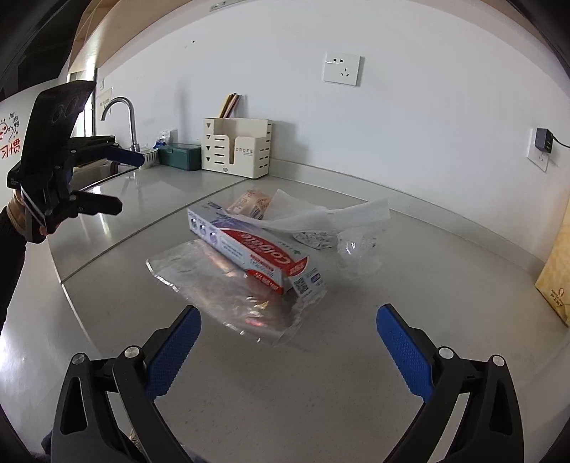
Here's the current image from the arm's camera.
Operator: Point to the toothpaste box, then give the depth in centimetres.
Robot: 249,246, 24.8 centimeters
